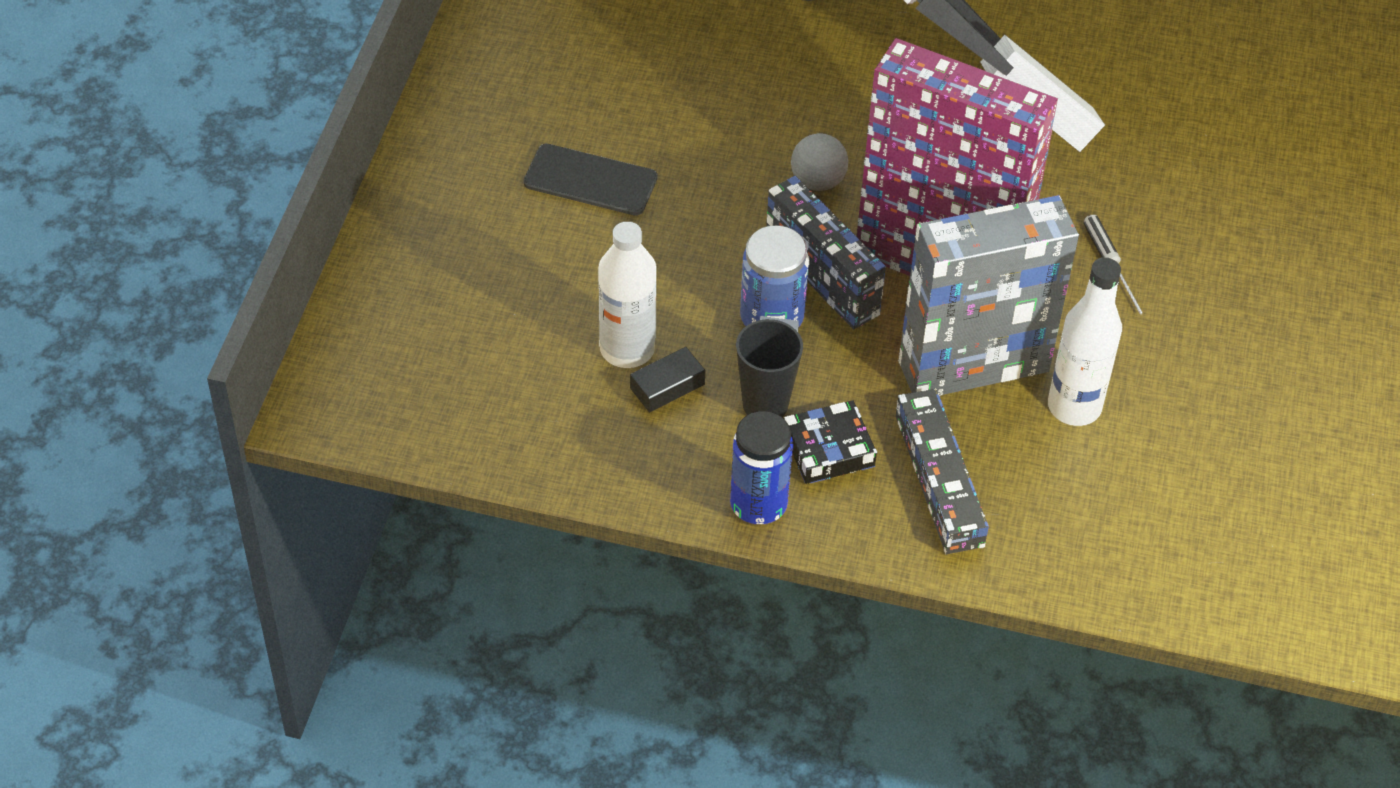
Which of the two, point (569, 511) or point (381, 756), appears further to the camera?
point (381, 756)

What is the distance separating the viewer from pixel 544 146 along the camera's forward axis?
2978mm

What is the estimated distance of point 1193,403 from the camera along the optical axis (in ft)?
9.115

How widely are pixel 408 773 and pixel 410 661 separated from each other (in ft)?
0.539

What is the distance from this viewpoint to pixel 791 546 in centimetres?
265.2

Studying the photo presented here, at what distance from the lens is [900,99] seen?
267.3 centimetres

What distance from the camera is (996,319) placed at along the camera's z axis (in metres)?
2.693

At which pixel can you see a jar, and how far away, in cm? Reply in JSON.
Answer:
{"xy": [761, 467], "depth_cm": 257.9}

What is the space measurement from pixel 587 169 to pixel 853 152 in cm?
31.8

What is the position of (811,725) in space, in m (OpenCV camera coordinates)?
(0.143, 0.425, 3.230)

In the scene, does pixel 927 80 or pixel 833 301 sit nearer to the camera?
pixel 927 80

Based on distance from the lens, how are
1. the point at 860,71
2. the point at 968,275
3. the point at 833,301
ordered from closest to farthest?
the point at 968,275
the point at 833,301
the point at 860,71

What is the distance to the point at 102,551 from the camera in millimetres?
3367

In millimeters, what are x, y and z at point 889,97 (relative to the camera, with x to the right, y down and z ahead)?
(201, -315, 2679)

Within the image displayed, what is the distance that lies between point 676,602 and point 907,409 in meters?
0.721

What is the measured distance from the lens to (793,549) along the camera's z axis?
2.650m

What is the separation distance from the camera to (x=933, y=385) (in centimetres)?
275.8

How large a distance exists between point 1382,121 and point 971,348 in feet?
2.235
